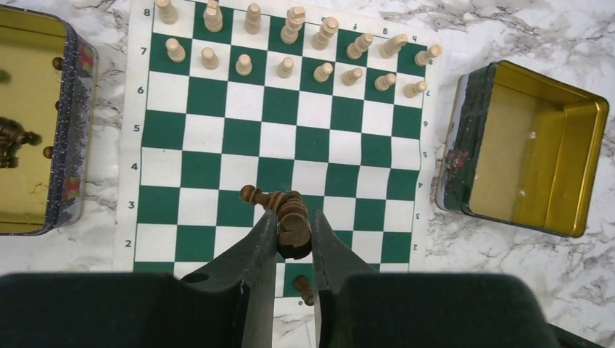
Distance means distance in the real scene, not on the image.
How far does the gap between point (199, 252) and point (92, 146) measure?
141mm

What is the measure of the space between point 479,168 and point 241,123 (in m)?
0.29

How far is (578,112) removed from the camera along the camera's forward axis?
1.304ft

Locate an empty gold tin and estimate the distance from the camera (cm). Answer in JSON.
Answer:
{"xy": [537, 144], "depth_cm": 40.7}

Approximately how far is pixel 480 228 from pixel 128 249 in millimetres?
401

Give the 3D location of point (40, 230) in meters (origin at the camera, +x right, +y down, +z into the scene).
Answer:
(-0.205, 0.040, 0.236)

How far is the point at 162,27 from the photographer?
0.30 meters

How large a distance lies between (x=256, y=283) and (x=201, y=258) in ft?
0.87

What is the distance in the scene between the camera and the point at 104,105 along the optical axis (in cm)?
29.1

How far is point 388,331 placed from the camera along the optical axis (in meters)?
0.03

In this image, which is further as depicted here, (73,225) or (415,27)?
(415,27)

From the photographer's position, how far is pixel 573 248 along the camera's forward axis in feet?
1.42

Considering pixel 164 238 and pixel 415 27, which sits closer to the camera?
pixel 164 238

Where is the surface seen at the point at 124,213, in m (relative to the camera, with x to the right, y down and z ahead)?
(-0.177, 0.034, 0.296)

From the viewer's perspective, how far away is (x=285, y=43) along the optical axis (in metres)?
0.33

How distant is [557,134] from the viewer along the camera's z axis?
0.41m

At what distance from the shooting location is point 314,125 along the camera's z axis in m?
0.34

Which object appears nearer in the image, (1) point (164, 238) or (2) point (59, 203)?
(2) point (59, 203)
